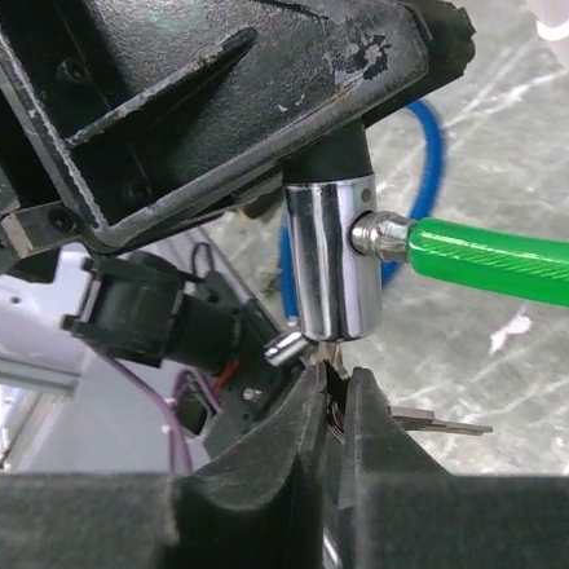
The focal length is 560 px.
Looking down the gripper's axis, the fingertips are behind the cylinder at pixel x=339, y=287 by 8 millimetres.
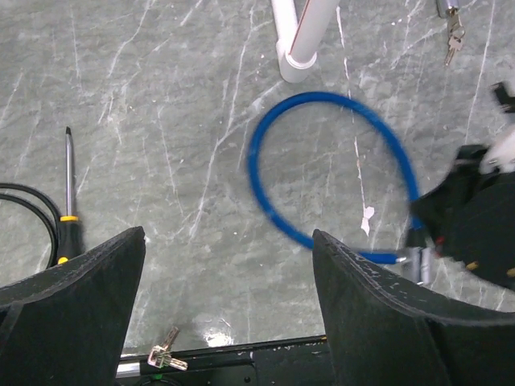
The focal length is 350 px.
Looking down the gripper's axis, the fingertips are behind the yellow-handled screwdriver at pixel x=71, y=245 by 97 millimetres.
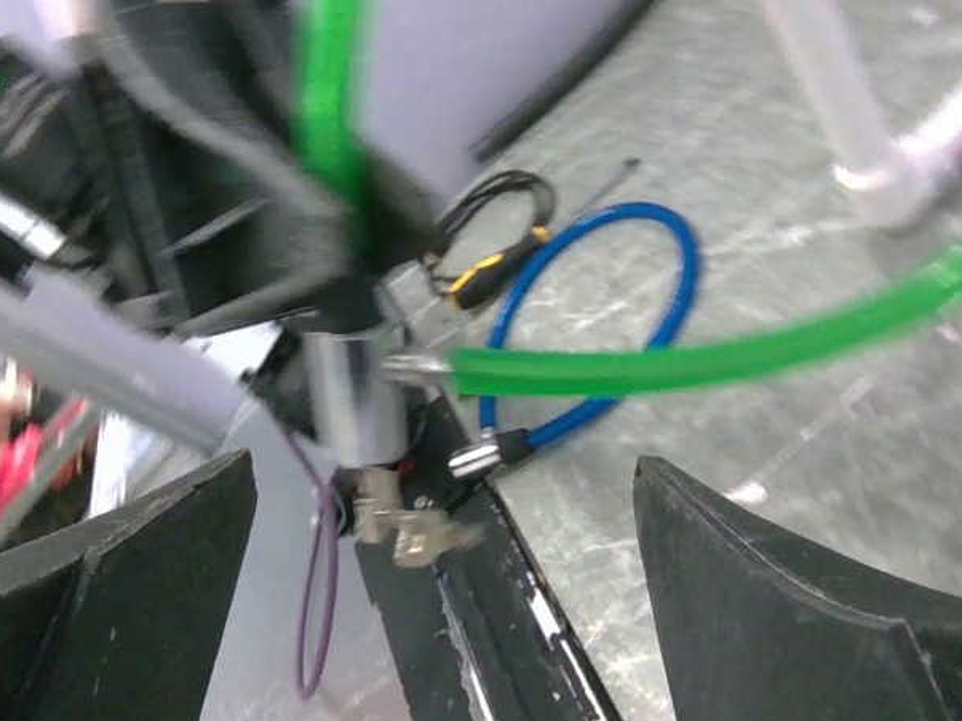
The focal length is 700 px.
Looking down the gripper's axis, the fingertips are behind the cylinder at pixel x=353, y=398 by 33 millimetres.
